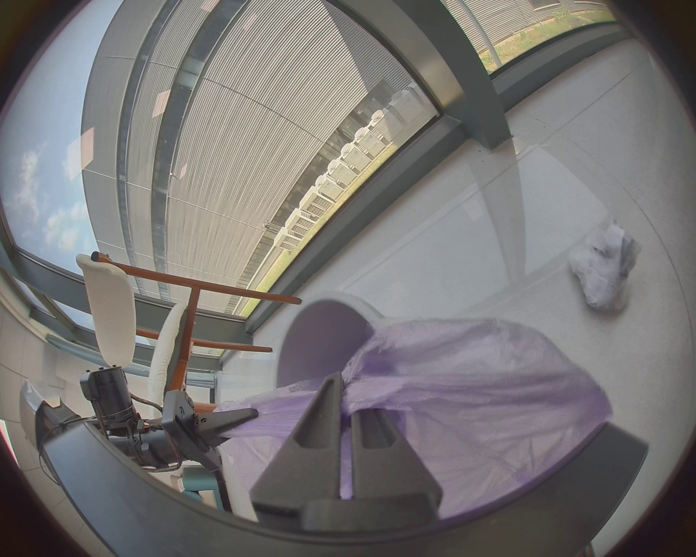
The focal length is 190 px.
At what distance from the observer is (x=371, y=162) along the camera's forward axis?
18.38 inches

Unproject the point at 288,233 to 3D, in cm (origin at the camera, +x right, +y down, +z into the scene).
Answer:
(-21.1, -16.6, 64.8)

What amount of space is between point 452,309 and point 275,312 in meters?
0.835

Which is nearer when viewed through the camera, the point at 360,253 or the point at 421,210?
the point at 421,210

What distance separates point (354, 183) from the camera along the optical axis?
51.8 cm

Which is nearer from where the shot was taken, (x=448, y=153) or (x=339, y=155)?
(x=448, y=153)

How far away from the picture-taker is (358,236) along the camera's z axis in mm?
560

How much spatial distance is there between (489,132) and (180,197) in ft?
2.700

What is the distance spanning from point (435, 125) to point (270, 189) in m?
0.476

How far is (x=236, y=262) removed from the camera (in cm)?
72.8

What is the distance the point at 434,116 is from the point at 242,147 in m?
0.490

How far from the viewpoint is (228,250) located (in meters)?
0.669

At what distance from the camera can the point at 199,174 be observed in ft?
1.329

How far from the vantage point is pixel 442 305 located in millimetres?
328

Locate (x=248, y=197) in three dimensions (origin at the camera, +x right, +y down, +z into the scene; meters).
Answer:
(-0.298, -0.249, 0.503)

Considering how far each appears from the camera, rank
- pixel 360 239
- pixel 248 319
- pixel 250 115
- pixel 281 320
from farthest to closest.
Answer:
pixel 248 319, pixel 281 320, pixel 360 239, pixel 250 115

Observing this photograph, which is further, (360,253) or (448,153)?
(360,253)

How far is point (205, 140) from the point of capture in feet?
1.068

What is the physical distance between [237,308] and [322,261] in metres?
0.772

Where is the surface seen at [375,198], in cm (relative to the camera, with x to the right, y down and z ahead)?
(7.4, -21.2, 46.8)

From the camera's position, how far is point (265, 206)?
54.2 centimetres

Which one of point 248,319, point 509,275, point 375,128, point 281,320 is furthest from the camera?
point 248,319

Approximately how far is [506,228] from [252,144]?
579 millimetres
